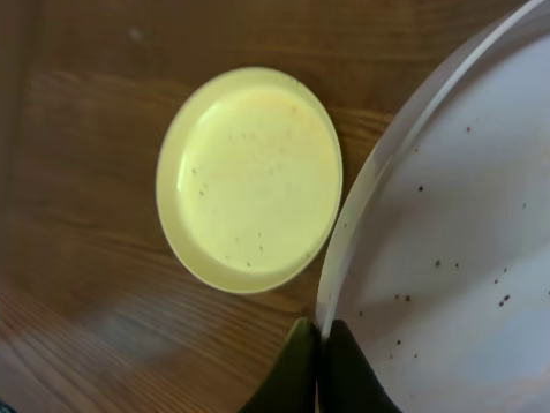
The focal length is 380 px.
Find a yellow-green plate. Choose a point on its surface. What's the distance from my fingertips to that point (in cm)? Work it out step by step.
Where the fingertips would meet: pixel (318, 338), depth ≈ 9.5 cm
Yellow-green plate: pixel (248, 180), depth ≈ 33.0 cm
Forward = object depth − fingertip depth = 33.0 − 9.5 = 23.5 cm
Right of the fingertips ≈ -6.4 cm
Down from the fingertips ≈ -5.6 cm
Straight-line distance = √(forward² + right² + down²) = √(23.5² + (-6.4)² + (-5.6)²) = 25.0 cm
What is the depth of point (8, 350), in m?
0.476
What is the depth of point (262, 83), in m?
0.315
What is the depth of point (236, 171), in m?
0.335
